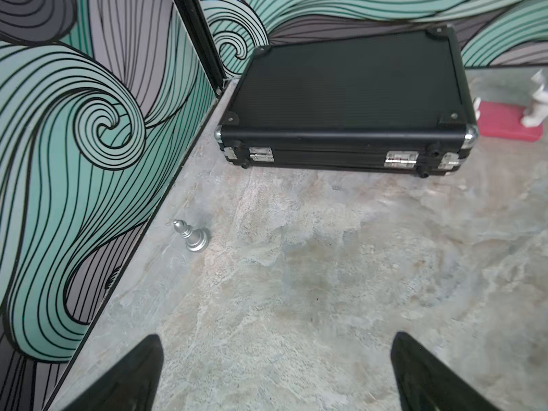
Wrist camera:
From where the camera stands, is pixel (272, 99) or pixel (135, 361) closer? Answer: Pixel (135, 361).
From where the camera stands, is pixel (350, 35) or pixel (485, 94) closer? Answer: Pixel (485, 94).
From where the camera stands, is pixel (233, 248) or pixel (314, 59) closer? Answer: Pixel (233, 248).
